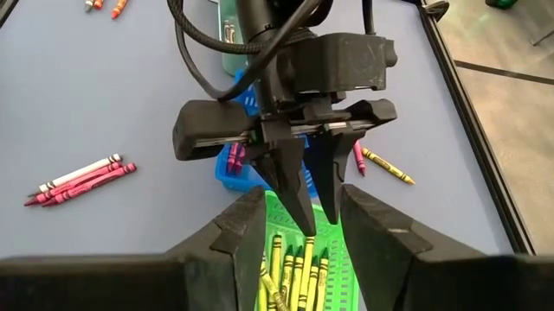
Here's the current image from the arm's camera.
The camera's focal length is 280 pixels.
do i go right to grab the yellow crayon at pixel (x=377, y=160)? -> yes
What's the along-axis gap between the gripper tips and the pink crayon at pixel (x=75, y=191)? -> 0.159 metres
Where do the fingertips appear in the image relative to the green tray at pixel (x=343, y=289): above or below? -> above
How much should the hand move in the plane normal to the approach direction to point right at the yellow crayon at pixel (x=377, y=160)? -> right: 0.138 metres, down: 0.096 metres
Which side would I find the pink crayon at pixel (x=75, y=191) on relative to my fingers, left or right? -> left
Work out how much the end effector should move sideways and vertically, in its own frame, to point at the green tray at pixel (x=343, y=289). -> right: 0.056 metres, down: 0.168 metres
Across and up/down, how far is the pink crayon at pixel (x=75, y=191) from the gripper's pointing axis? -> left: 0.217 metres, down: 0.081 metres
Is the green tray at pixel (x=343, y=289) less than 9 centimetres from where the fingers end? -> no
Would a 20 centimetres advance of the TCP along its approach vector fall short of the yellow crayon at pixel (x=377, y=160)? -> yes
